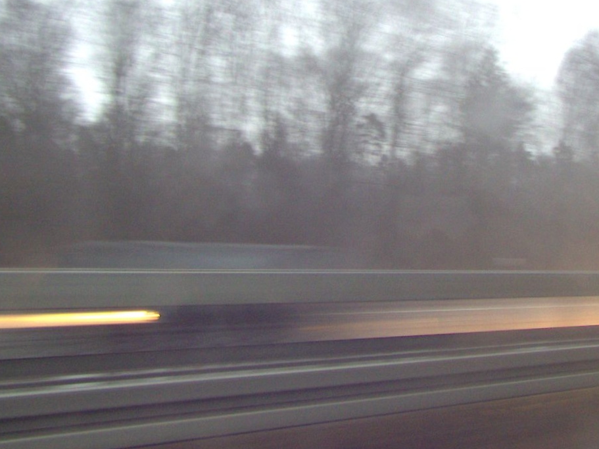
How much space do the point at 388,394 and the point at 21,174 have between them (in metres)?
31.2

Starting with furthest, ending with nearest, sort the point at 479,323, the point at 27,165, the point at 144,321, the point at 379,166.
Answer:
the point at 379,166 > the point at 27,165 > the point at 479,323 > the point at 144,321

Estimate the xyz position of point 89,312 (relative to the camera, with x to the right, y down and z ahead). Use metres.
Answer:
(-1.03, 0.42, 3.22)

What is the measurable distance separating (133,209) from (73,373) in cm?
108

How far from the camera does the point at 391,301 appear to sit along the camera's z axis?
4.05 m

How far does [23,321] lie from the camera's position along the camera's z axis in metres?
3.13

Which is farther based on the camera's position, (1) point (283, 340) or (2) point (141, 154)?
(2) point (141, 154)

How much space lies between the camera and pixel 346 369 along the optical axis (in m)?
3.74

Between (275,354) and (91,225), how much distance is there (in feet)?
5.11

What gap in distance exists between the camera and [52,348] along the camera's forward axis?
3.49m

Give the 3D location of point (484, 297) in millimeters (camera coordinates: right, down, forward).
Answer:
(1333, 502, 4578)

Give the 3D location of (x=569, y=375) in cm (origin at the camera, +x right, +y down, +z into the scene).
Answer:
(199, 106, 466)

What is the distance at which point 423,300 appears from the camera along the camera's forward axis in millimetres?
4228

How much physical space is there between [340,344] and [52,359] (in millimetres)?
1916

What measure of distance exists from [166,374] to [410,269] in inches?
65.3

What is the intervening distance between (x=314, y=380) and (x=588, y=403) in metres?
3.33

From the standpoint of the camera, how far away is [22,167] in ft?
106

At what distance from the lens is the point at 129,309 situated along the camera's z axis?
346 centimetres

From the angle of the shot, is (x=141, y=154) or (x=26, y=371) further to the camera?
(x=141, y=154)

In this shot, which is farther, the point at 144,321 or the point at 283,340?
the point at 283,340

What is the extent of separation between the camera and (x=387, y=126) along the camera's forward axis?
5048 cm

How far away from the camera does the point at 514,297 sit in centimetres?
476

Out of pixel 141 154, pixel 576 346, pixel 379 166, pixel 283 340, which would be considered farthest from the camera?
pixel 379 166
